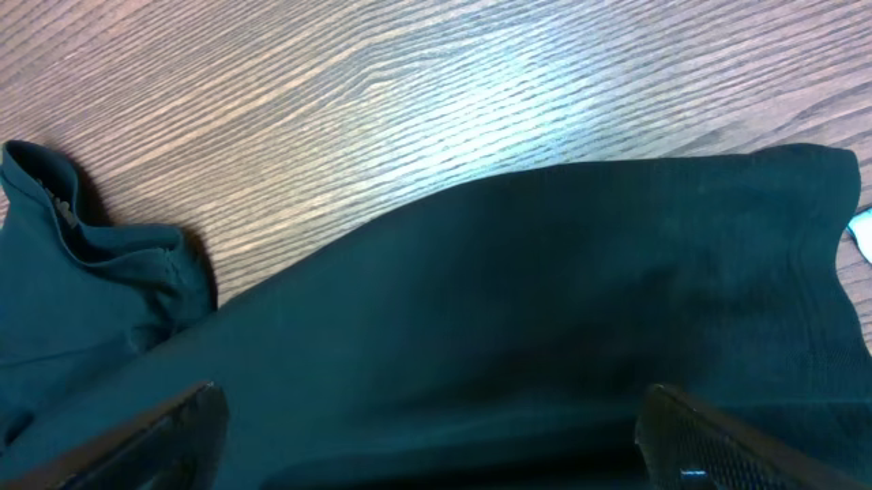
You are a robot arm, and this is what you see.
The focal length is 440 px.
The cloth near (440, 360) closer than 8 cm to the fingertips?
Answer:
no
